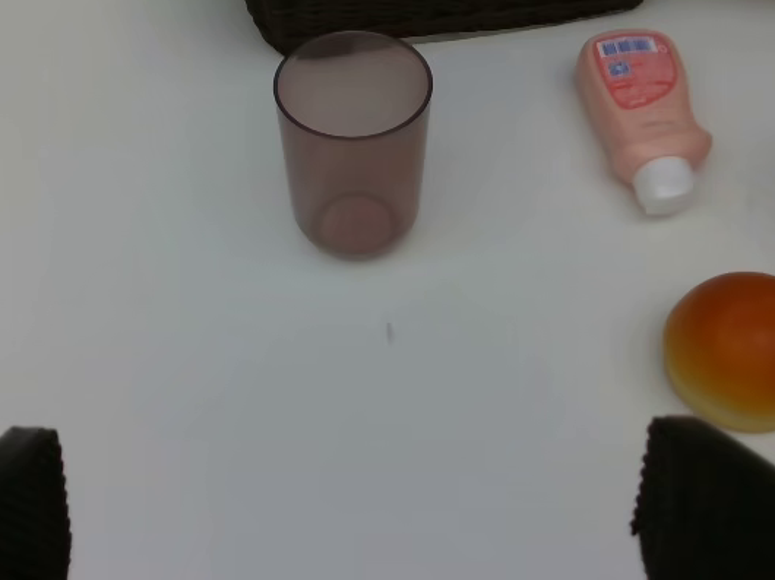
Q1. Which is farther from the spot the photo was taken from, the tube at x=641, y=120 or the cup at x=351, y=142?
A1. the tube

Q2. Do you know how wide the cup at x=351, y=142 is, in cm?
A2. 6.2 cm

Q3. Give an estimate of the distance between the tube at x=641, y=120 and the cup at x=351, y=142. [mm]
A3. 169 mm

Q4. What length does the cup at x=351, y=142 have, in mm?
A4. 108 mm

